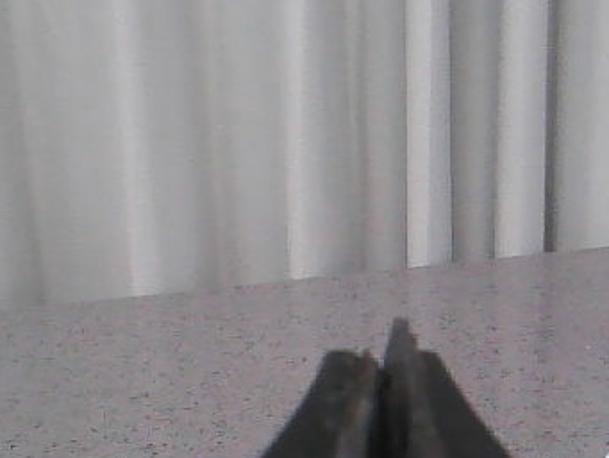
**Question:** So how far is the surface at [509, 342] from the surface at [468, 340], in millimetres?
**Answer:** 29

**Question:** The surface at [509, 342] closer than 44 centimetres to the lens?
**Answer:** no

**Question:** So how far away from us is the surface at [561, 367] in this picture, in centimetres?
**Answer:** 57.6

